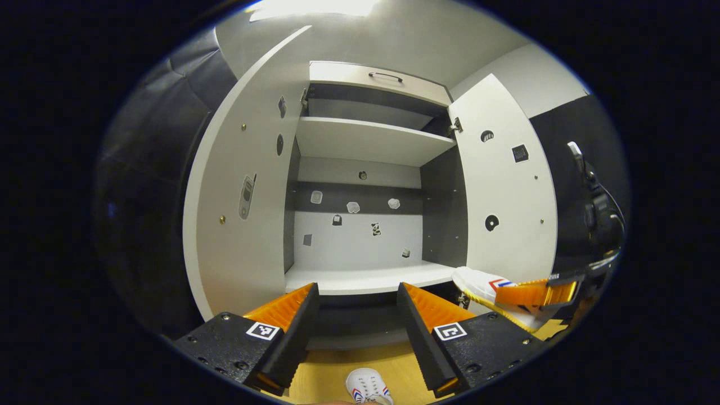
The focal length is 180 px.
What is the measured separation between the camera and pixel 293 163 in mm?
486

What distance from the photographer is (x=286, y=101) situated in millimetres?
236

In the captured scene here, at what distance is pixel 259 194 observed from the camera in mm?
193

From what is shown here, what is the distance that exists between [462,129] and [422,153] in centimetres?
17.2

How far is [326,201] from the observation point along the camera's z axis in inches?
22.86

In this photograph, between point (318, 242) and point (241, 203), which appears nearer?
point (241, 203)

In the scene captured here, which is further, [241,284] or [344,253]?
[344,253]

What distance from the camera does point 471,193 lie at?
395mm

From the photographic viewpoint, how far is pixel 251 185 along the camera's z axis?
0.166 m

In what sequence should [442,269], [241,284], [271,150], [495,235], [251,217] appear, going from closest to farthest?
[241,284] < [251,217] < [271,150] < [495,235] < [442,269]

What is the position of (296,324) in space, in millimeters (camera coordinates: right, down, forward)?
(-37, 80, 78)

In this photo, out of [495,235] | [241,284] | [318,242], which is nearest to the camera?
[241,284]

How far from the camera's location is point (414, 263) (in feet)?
1.869

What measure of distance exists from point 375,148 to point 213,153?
497mm

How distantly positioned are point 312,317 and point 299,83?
43.3cm

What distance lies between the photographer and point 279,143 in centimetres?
24.8

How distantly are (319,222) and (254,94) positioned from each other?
0.487 m

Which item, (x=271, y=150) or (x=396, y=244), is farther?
(x=396, y=244)

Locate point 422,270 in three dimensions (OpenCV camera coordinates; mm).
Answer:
(182, 216, 460)

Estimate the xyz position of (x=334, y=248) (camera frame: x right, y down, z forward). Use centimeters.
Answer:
(-8.2, 16.6, 57.0)

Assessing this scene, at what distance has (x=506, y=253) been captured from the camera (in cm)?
26.6

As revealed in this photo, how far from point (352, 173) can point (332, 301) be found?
19.86 inches

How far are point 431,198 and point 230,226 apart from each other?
23.14 inches
